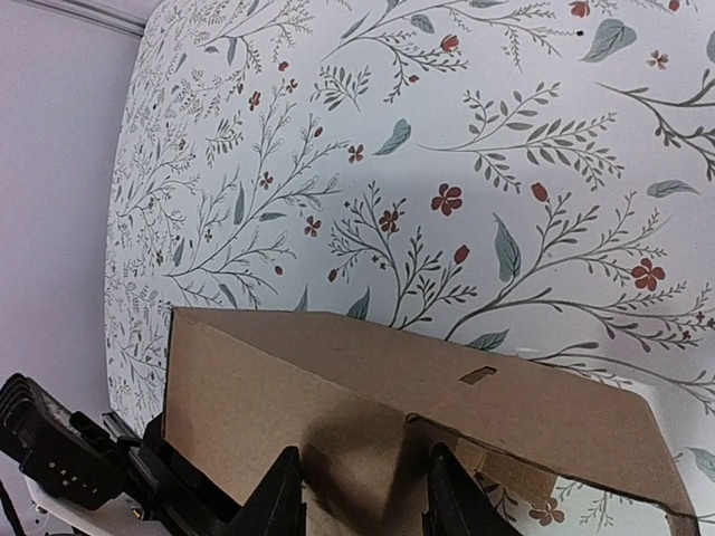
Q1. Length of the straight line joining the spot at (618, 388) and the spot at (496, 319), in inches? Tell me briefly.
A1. The distance of the spot at (618, 388) from the spot at (496, 319) is about 2.6 inches.

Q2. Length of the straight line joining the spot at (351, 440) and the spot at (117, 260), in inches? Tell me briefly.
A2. The distance of the spot at (351, 440) from the spot at (117, 260) is about 20.9 inches.

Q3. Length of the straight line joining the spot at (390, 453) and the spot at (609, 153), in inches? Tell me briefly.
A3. The distance of the spot at (390, 453) from the spot at (609, 153) is about 6.0 inches.

